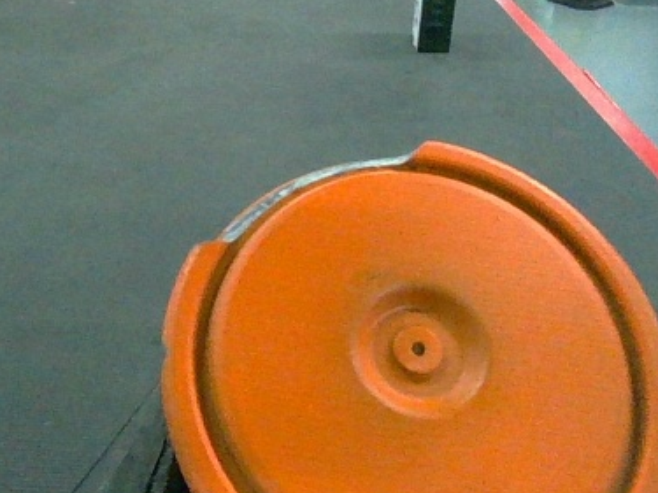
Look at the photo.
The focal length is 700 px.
the spot at (362, 448) → the orange cap at (418, 392) length - 0.8 centimetres.
nearer item, the spot at (585, 134) vs the orange cap at (418, 392) - The orange cap at (418, 392).
direct distance the spot at (620, 311)–the spot at (35, 41) - 91.5 centimetres.
